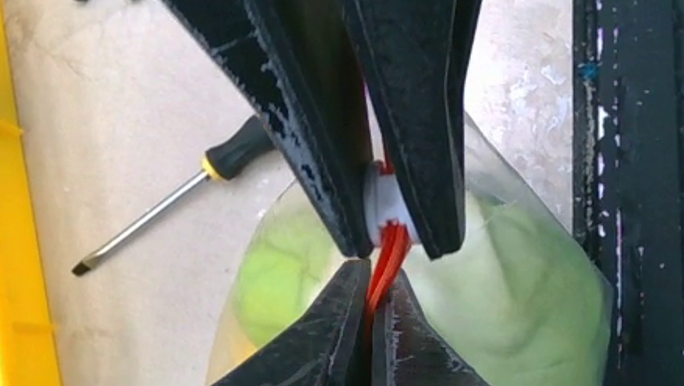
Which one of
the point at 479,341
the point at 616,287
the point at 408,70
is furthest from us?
the point at 616,287

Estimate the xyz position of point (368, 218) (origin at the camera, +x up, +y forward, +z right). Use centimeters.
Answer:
(-0.4, 11.4, 0.5)

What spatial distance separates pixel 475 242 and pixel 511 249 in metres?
0.011

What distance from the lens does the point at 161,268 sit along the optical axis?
1.285 ft

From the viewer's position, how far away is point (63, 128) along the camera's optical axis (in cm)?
43.2

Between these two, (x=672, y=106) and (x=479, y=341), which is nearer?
(x=479, y=341)

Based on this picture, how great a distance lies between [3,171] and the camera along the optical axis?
0.402 metres

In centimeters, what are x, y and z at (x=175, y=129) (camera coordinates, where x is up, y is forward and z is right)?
(3.8, 41.1, -9.8)

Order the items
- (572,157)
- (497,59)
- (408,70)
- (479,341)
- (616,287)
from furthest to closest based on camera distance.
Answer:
1. (497,59)
2. (572,157)
3. (616,287)
4. (479,341)
5. (408,70)

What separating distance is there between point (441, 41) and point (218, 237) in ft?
1.038

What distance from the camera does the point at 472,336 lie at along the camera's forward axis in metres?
0.171

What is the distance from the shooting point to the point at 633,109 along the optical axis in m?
0.337

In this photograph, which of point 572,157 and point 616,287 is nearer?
point 616,287

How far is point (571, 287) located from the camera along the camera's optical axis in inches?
7.34

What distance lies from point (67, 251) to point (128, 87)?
0.104 meters

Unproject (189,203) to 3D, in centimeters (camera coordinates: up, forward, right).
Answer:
(-0.5, 39.7, -8.6)

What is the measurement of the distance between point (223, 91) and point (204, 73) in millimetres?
18

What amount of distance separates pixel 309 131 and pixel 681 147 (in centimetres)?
29.0

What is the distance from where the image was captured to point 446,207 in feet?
0.354

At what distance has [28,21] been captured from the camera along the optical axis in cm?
46.1

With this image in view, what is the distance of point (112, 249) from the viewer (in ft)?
1.308

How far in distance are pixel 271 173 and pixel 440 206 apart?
0.285m

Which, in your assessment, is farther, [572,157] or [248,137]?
[248,137]
